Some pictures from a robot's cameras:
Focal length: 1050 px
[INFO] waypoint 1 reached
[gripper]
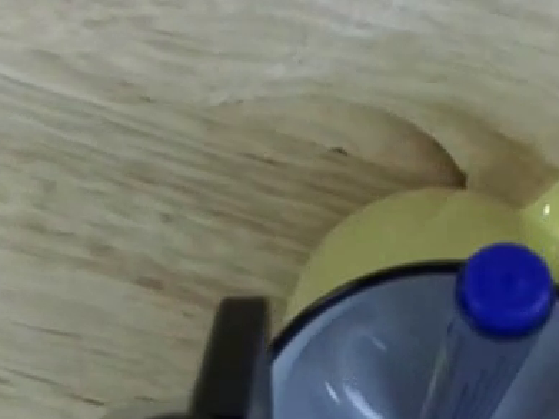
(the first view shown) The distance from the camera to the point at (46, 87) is thirty centimetres.
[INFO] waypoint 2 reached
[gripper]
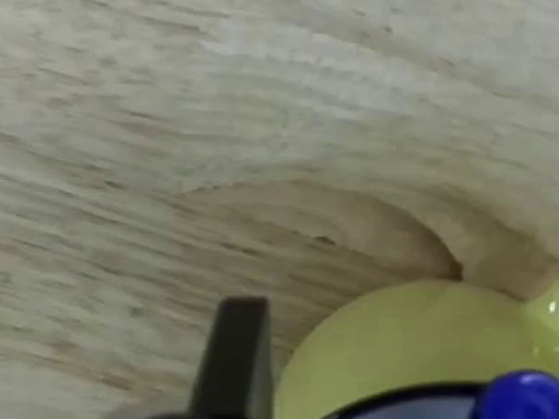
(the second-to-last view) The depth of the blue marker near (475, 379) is twenty-one centimetres.
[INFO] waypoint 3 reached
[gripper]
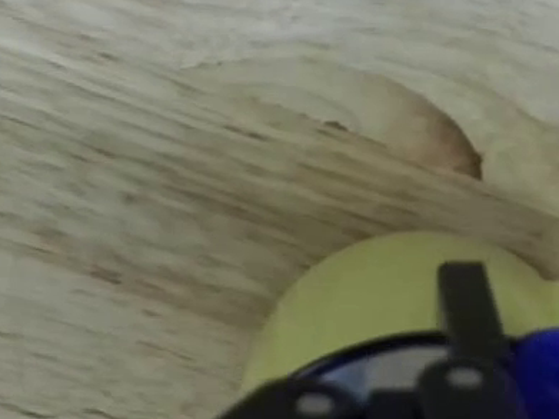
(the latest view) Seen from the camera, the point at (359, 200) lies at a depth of twenty-six centimetres.
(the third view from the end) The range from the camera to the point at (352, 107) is twenty-nine centimetres.
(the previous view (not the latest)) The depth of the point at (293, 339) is twenty-eight centimetres.
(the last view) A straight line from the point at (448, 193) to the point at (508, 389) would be fourteen centimetres long.
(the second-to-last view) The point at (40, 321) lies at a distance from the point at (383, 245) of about nine centimetres.
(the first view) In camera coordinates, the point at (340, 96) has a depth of twenty-nine centimetres.
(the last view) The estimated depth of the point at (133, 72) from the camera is twenty-five centimetres.
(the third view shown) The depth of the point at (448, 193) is twenty-six centimetres.
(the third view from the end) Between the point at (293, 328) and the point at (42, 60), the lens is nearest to the point at (293, 328).
